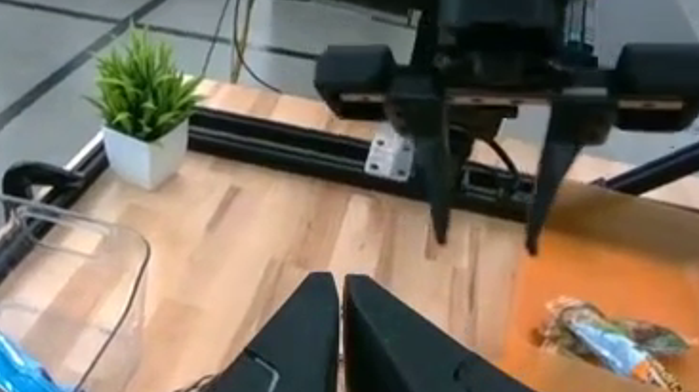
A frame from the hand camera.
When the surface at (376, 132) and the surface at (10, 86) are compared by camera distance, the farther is the surface at (10, 86).
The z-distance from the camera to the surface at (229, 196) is 654 mm.
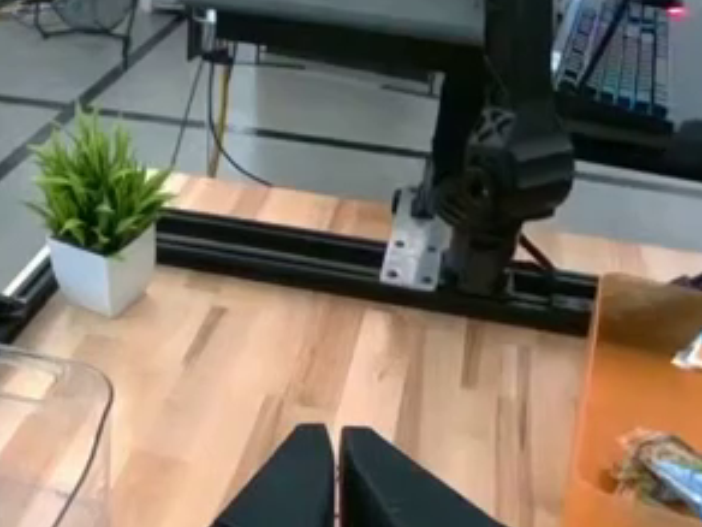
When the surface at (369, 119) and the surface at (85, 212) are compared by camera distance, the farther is the surface at (369, 119).
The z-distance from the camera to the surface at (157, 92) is 3247 mm.
